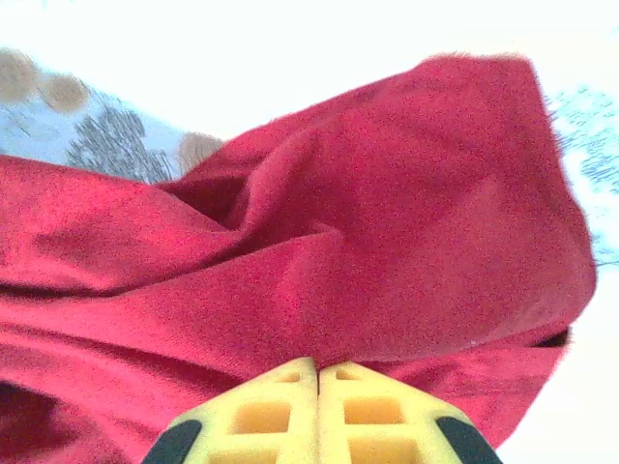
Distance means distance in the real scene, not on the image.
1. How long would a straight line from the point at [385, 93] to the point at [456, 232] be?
9.8 cm
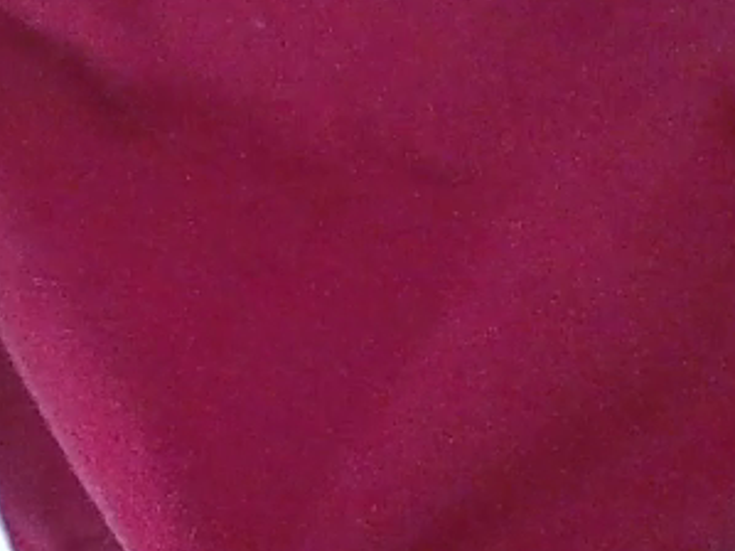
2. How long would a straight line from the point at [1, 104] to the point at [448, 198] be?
13.2 cm
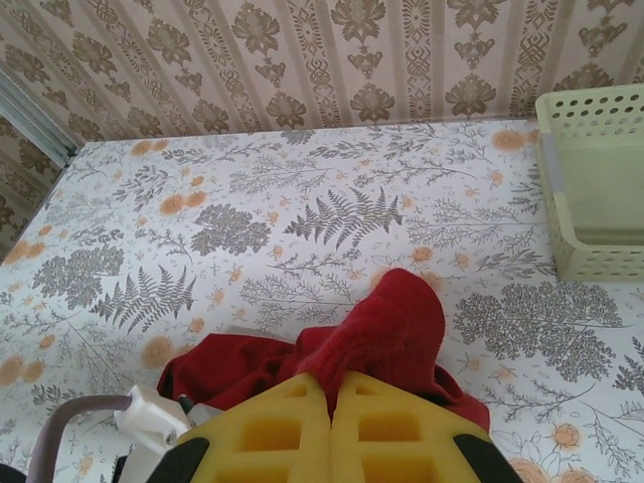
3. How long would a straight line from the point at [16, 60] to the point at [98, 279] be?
41.0 cm
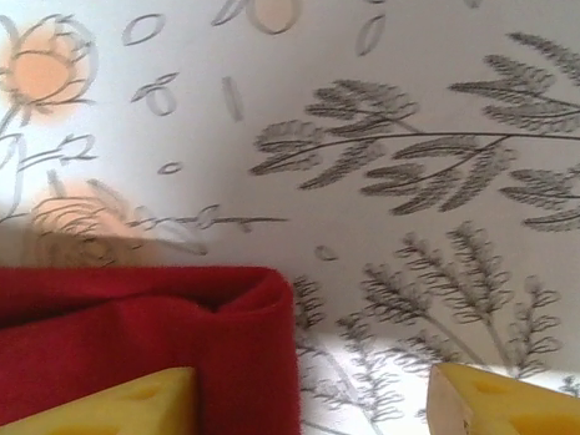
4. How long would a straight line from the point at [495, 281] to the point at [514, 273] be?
0.4 cm
